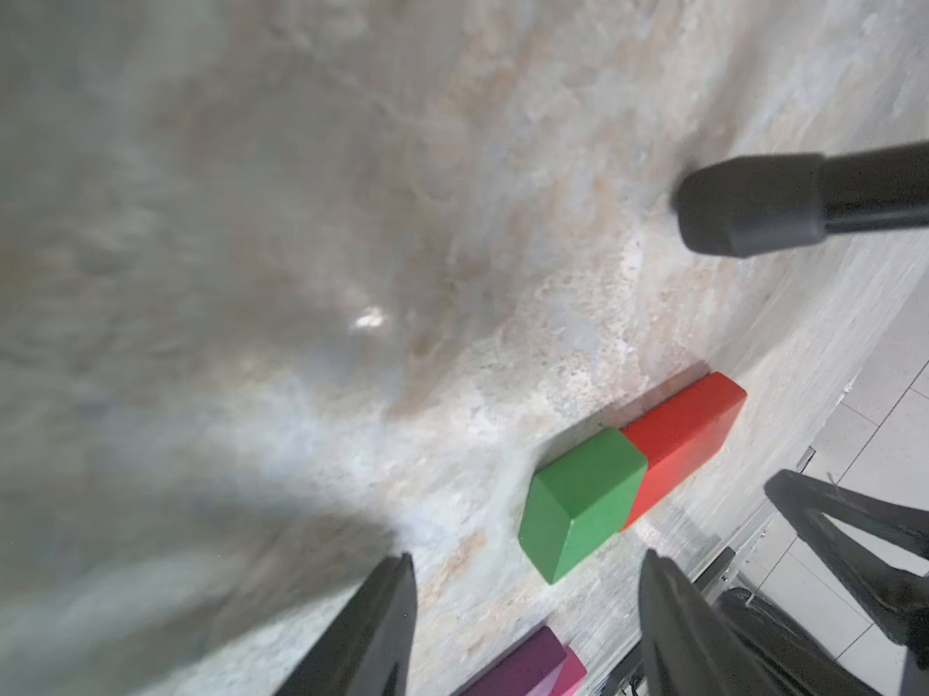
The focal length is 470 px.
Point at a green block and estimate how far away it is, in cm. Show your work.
Position in the image: (579, 504)
Edges: (521, 547), (640, 450)
Size in the image = √((640 - 521)² + (547 - 450)²) = 154 px
Real size ≈ 4.0 cm
Distance = focal length × real size / size in the image = 470 × 4.0 / 154 = 12.2 cm
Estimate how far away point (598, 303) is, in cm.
9.9
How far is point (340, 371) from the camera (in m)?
0.06
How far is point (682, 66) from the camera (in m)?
0.08
